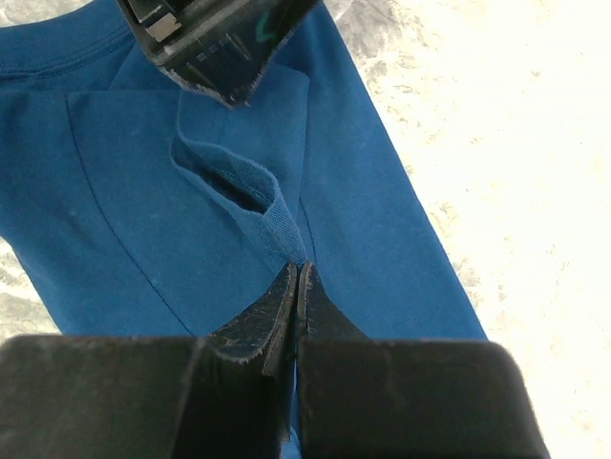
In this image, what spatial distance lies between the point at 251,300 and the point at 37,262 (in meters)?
0.112

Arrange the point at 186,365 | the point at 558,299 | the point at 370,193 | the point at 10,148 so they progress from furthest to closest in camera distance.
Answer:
1. the point at 558,299
2. the point at 370,193
3. the point at 10,148
4. the point at 186,365

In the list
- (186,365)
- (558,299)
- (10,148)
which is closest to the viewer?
(186,365)

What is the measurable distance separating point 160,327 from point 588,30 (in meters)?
0.366

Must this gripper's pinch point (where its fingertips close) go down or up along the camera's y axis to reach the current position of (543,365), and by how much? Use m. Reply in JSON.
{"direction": "down", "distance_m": 0.090}

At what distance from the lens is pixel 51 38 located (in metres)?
0.194

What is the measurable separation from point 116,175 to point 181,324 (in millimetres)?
90

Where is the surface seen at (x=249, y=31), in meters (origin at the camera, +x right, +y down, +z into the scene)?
(-0.024, -0.075, 0.142)

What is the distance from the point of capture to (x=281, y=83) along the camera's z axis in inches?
8.36

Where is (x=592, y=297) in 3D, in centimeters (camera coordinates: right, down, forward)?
(22.5, 5.7, 29.9)

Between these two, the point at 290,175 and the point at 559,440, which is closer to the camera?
the point at 290,175

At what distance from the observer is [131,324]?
20.5cm

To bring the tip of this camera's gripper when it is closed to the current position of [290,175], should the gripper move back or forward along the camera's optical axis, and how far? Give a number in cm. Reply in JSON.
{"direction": "forward", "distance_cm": 6.4}

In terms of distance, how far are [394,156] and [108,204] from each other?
17.1 centimetres

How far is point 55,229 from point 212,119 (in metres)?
0.099

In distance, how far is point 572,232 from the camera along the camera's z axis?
290mm

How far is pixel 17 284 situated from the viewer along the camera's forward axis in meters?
0.200

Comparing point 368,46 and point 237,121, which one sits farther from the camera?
point 368,46

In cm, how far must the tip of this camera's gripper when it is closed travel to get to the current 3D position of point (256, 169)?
7.7

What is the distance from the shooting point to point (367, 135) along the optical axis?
0.770 feet

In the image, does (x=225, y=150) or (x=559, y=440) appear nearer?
(x=225, y=150)

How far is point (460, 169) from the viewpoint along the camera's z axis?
0.860 ft

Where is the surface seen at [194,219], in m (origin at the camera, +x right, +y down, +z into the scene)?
(-0.067, -0.005, 0.211)

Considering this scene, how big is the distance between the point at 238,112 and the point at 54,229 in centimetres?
11.4

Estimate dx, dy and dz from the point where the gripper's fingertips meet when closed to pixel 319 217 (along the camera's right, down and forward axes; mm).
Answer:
(9, -25, 81)

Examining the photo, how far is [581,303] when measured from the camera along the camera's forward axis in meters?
0.296

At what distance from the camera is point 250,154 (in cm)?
21.1
